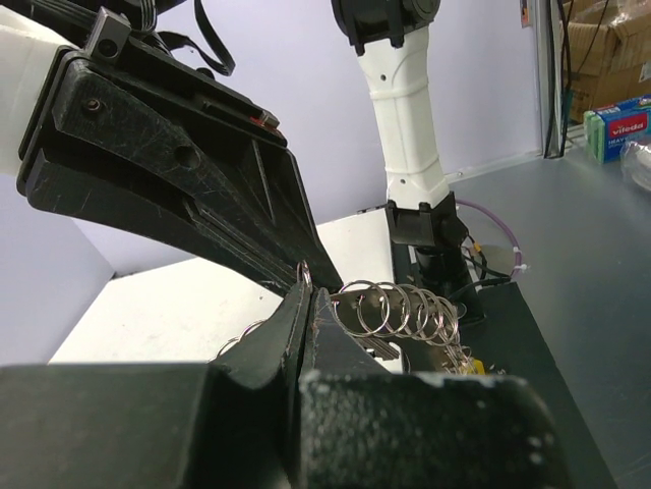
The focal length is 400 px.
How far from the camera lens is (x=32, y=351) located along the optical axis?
77.2 centimetres

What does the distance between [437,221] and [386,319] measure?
352 millimetres

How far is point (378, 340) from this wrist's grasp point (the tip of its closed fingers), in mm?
46

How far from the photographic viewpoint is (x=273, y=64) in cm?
70.9

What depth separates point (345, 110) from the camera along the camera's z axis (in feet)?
2.458

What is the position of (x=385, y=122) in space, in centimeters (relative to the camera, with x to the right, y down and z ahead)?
(6.9, -14.0, 44.4)

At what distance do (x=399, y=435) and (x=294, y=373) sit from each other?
0.151 feet

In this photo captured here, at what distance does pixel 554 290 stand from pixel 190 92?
19.82 inches

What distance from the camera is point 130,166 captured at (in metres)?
0.160

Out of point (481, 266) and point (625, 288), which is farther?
point (481, 266)

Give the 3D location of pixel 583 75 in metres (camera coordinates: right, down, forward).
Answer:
(0.502, -0.334, 0.763)

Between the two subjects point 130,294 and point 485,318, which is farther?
point 130,294

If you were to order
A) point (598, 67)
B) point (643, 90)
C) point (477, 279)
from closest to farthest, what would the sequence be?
1. point (477, 279)
2. point (598, 67)
3. point (643, 90)

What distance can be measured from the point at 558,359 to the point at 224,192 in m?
0.434

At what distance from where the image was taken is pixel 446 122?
75.4 cm

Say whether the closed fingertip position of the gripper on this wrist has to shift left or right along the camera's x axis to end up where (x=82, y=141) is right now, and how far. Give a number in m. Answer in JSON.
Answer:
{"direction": "left", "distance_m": 0.086}

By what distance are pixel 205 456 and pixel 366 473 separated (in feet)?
0.051

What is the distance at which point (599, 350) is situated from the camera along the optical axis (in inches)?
16.80

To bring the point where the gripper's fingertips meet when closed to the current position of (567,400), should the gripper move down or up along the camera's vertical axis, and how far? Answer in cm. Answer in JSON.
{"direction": "down", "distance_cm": 13.6}

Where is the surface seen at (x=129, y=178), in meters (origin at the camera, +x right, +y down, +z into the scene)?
(-0.077, -0.028, 0.157)

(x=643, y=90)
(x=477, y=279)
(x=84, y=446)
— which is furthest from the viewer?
(x=643, y=90)

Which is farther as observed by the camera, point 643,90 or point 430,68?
point 643,90

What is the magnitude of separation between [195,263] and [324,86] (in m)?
0.469

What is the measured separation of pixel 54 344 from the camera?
2.688 ft

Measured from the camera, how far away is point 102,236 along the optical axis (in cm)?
97.4

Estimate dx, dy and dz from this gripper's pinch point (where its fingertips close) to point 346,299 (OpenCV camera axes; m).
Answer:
(0.015, 0.004, 0.018)

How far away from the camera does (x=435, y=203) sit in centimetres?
48.4
